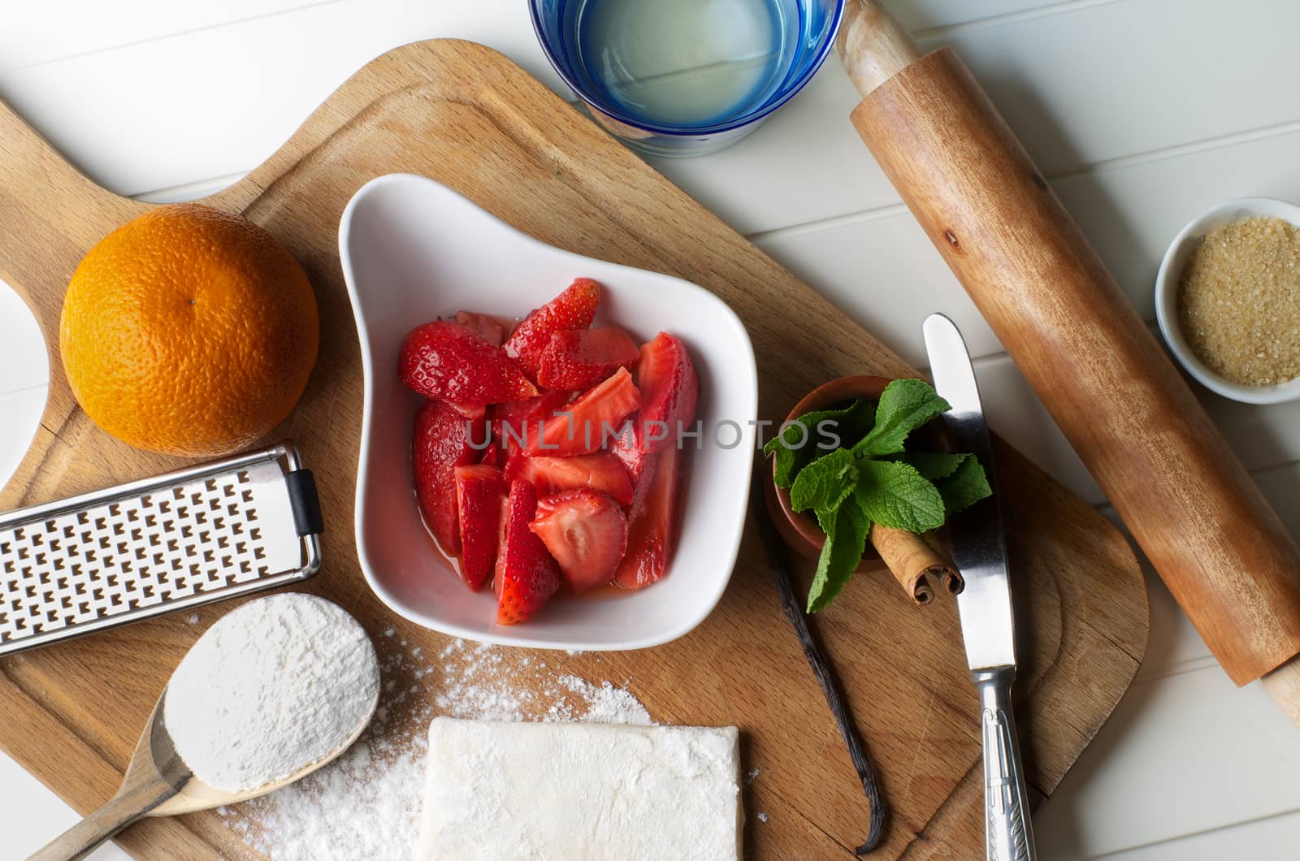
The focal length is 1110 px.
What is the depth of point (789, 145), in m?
0.40
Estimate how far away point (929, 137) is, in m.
0.36
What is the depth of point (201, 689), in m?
0.35
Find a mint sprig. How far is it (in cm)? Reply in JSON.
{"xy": [870, 476], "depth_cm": 31.2}
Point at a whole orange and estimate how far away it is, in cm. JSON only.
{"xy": [188, 330], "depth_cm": 32.6}
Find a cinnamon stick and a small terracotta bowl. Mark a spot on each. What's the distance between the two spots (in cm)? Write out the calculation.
Cinnamon stick: pixel (916, 562), depth ≈ 29.9 cm
Small terracotta bowl: pixel (780, 497), depth ≈ 33.6 cm
Difference across the image ≈ 3.6 cm
Depth difference = 33.6 − 29.9 = 3.7 cm
Straight-line distance = √(difference across the image² + depth difference²) = √(3.6² + 3.7²) = 5.2 cm
